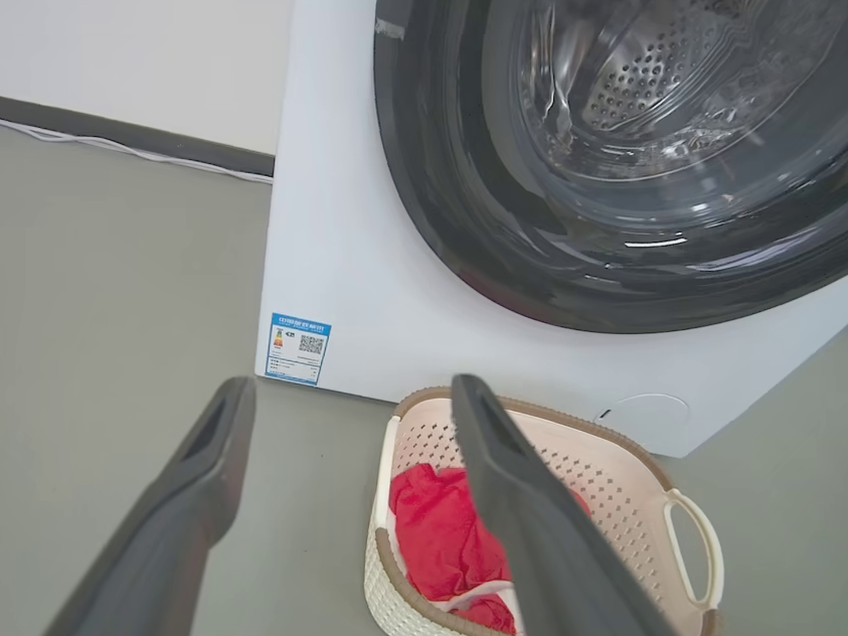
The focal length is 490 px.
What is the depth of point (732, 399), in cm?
58.3
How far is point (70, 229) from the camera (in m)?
0.80
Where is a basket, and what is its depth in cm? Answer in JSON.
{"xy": [591, 456], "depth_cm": 53.5}
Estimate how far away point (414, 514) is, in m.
0.54
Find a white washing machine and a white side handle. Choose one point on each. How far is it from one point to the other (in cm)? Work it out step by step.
White washing machine: pixel (624, 164), depth ≈ 43.5 cm
White side handle: pixel (677, 499), depth ≈ 47.0 cm
Gap across the image ≈ 32.5 cm
Depth gap = 47.0 - 43.5 = 3.5 cm
Distance = √(gap across the image² + depth gap²) = √(32.5² + 3.5²) = 32.7 cm
